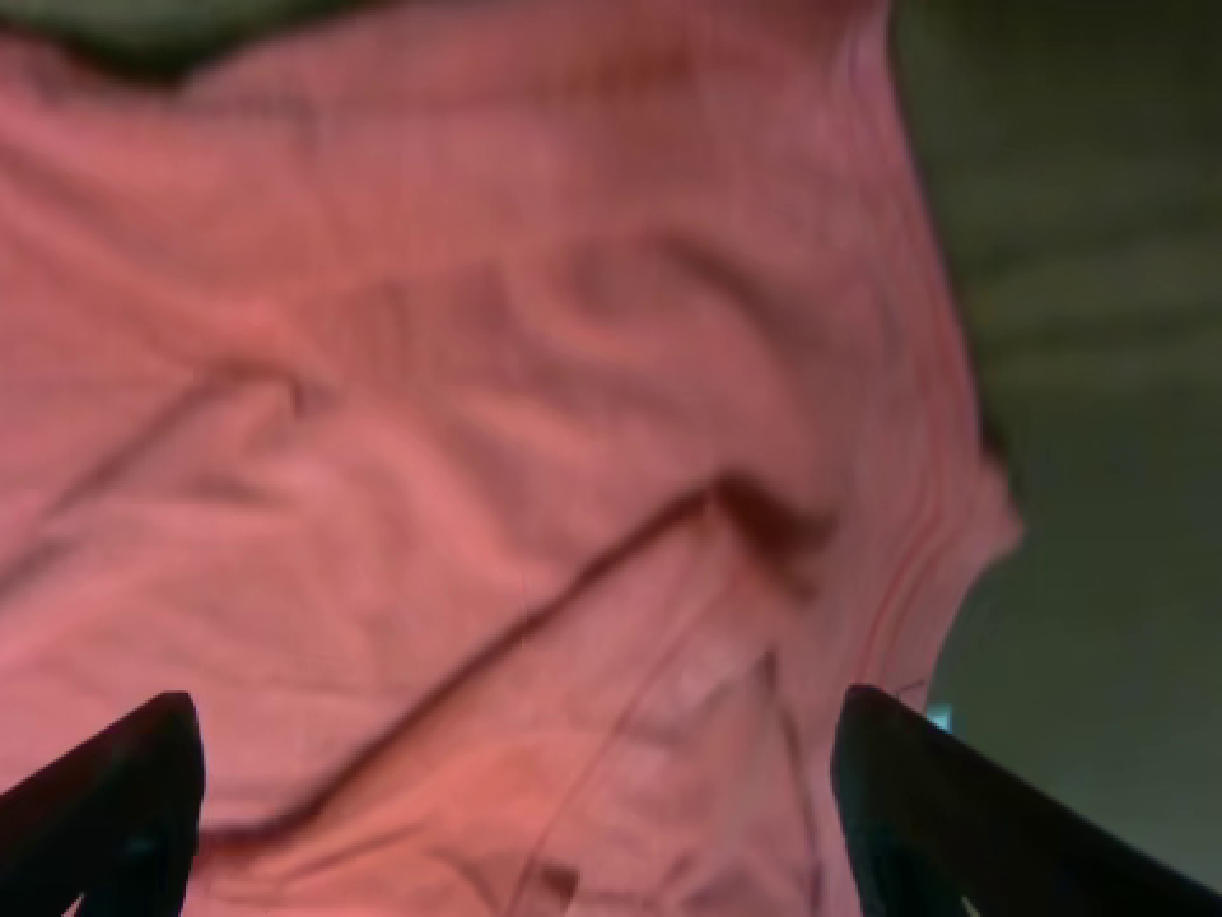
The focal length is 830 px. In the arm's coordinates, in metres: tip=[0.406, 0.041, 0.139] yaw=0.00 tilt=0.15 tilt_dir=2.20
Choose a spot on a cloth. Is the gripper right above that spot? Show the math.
Cloth: at (357, 390)
Spot straight below the gripper: (561, 419)
Offset right in the image ≈ -0.059 m
Offset up in the image ≈ 0.007 m
Image right, in the arm's axes = (cos(yaw), sin(yaw)) = (cos(0.00), sin(0.00)) = (1.000, 0.000)
Image up, in the arm's axes = (-sin(yaw), cos(yaw)) = (0.000, 1.000)
Move = offset right × image right + offset up × image up = -0.059 × (1.000, 0.000) + 0.007 × (0.000, 1.000) = (-0.059, 0.007) m
Goal = tip + move = (0.406, 0.041) + (-0.059, 0.007) = (0.347, 0.048) m
Length of the move = √((-0.059)² + 0.007²) = 0.059 m
Lined up (within 0.02 m)? 0.059 ≥ 0.02, so no
